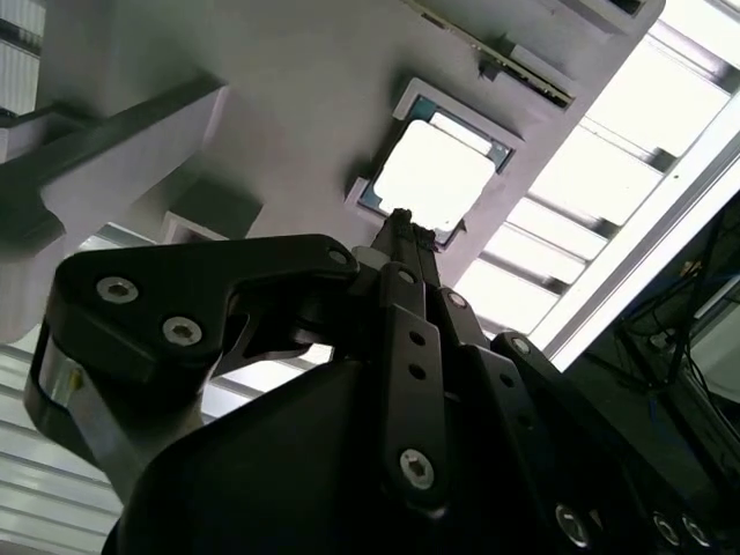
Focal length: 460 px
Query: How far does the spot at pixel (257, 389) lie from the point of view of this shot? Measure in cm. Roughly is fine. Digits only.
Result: 30
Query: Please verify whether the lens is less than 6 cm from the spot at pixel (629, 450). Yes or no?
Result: No
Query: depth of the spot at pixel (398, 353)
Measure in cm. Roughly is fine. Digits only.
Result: 9
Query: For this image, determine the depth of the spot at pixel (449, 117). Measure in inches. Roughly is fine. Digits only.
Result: 7
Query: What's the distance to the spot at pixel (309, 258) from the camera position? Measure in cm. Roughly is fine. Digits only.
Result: 11
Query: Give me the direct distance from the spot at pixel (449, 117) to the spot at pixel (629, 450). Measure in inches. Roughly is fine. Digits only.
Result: 6
